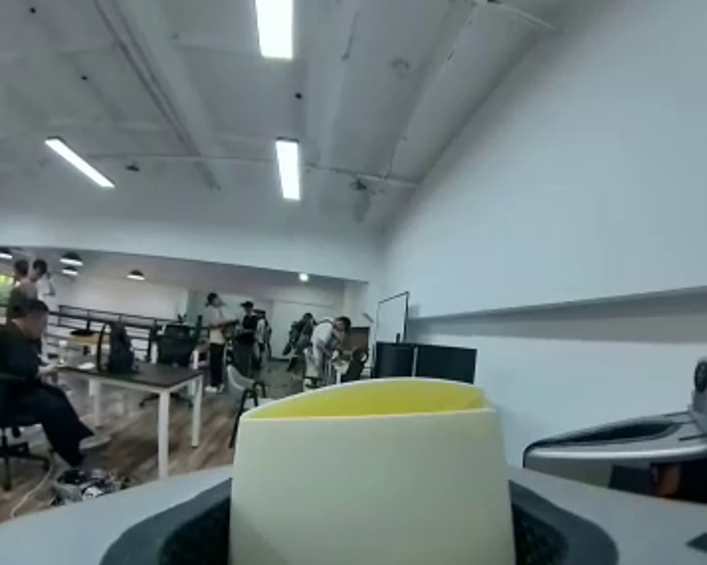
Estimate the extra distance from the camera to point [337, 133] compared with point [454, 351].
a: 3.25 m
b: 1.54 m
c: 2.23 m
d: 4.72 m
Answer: b
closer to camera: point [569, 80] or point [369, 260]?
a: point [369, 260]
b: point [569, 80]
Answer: b
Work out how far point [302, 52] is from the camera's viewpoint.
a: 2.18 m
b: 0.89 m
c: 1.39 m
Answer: a
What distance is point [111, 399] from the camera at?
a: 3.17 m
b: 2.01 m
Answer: a
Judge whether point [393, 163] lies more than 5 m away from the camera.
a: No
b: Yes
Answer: a
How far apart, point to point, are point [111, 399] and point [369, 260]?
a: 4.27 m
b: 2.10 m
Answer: a
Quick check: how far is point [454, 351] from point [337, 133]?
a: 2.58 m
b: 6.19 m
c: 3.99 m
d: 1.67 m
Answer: a
